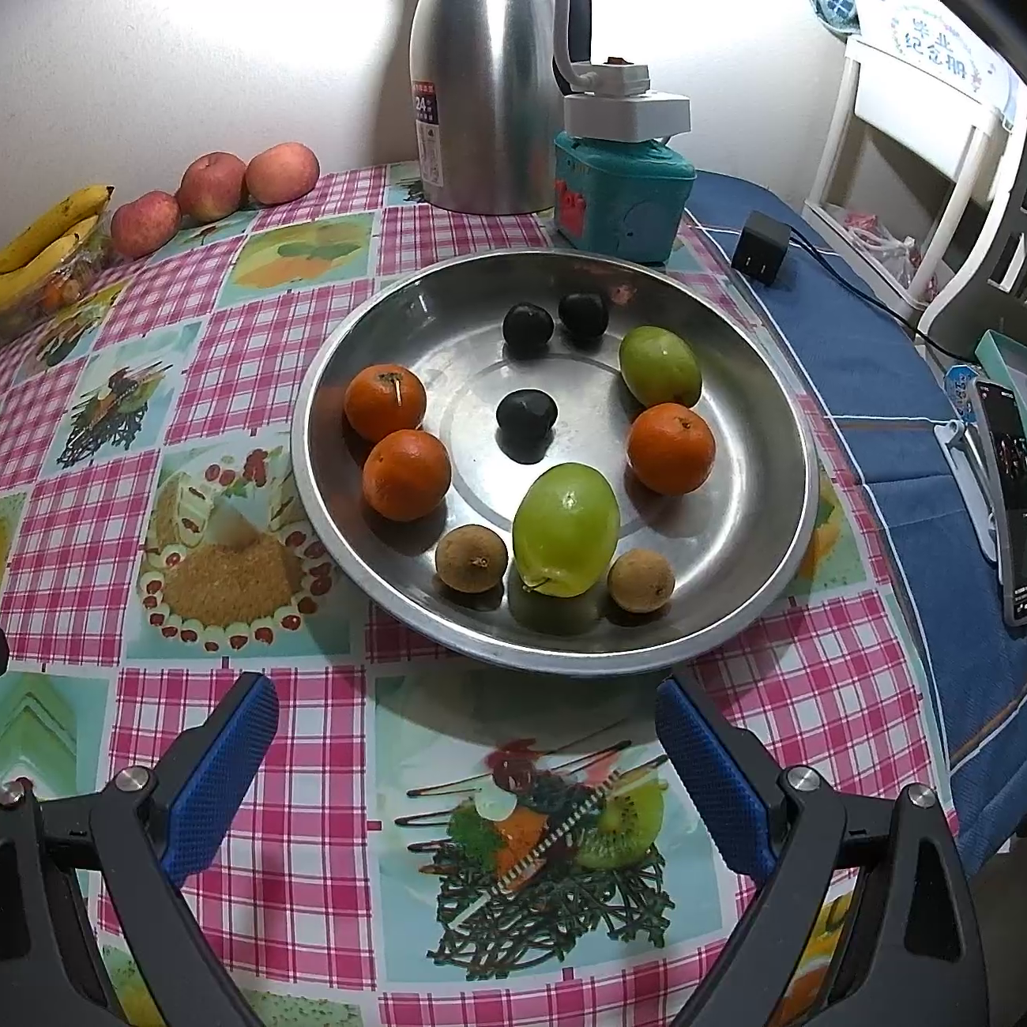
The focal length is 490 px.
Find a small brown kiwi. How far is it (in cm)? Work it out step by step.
Location: (472, 558)
Opposite edges: (435, 559), (507, 559)
Size in the image = 507 - 435 = 72 px
Physical size: about 2.6 cm
Distance = focal length * physical size / size in the image = 490 * 2.6 / 72 = 17.7 cm
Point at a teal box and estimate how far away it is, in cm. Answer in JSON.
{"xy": [621, 194], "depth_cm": 22.9}
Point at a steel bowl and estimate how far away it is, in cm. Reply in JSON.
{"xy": [735, 539], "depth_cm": 18.6}
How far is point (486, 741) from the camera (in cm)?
15.9
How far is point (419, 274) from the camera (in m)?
0.231
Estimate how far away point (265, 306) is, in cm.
28.3
